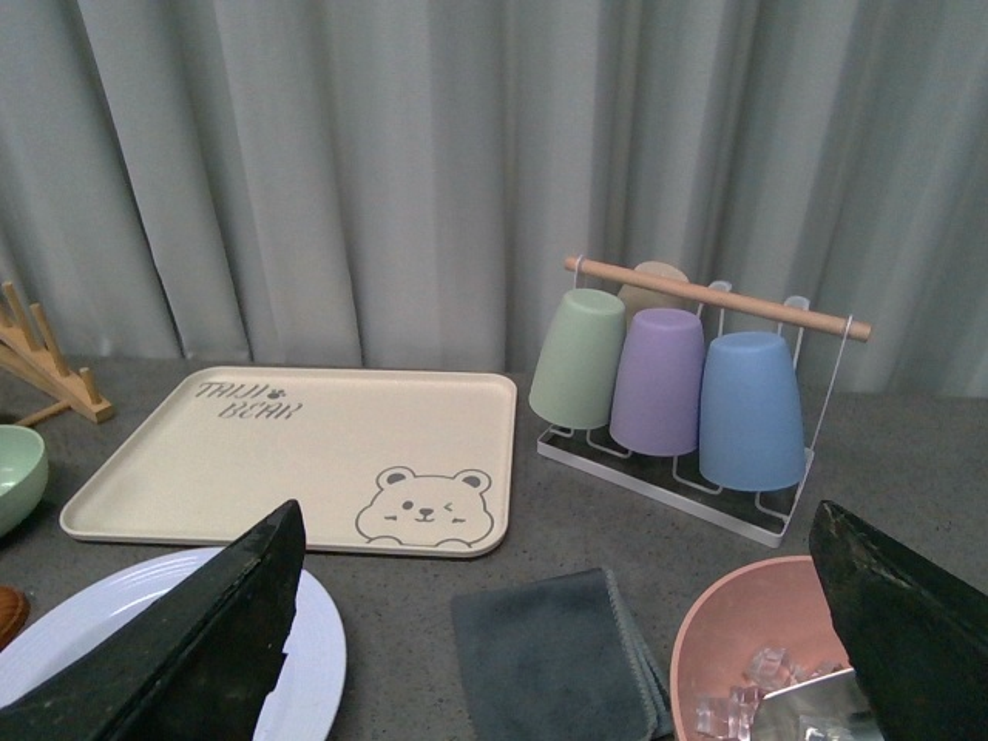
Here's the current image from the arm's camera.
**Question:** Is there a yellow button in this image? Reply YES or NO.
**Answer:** NO

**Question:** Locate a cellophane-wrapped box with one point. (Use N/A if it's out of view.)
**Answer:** N/A

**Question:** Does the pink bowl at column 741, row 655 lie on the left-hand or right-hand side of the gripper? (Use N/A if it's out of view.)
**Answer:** right

